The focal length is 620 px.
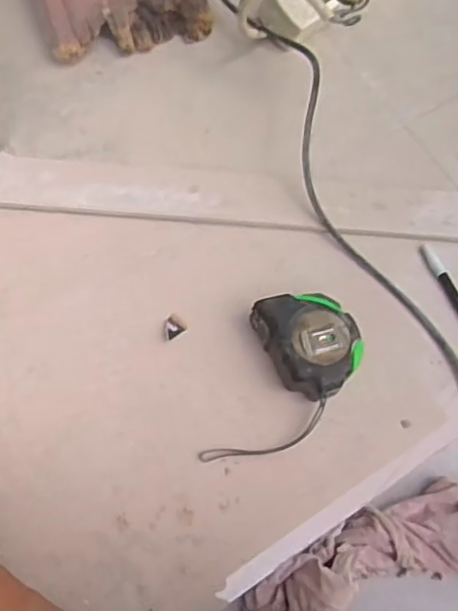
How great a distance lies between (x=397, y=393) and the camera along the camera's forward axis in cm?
55.3

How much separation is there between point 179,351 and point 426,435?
0.755 feet

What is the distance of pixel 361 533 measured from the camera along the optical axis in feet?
1.818

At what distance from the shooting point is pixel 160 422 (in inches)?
20.62

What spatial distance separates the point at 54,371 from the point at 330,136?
0.366m

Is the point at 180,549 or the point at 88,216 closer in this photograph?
the point at 180,549

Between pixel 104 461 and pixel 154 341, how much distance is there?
0.114 metres

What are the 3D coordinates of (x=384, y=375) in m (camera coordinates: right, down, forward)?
(0.140, 0.064, 0.560)

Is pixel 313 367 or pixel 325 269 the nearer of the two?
pixel 313 367

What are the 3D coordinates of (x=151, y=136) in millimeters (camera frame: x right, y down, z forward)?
(-81, -174, 662)

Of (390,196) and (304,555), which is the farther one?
(390,196)

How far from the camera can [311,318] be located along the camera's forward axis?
53.1cm

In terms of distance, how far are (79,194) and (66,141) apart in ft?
0.234

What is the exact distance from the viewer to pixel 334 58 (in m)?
0.705

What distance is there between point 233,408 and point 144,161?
0.886 feet

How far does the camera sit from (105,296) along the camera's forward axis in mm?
563

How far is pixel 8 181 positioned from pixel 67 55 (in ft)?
0.502

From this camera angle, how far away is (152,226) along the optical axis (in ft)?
1.974

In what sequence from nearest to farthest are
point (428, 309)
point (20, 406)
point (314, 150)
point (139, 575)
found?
point (139, 575)
point (20, 406)
point (428, 309)
point (314, 150)

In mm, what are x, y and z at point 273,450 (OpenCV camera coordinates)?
(38, 125, 523)

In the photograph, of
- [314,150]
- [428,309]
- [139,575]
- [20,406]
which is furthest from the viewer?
[314,150]

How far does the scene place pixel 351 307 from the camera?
580 millimetres

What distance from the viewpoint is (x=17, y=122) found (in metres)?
0.636
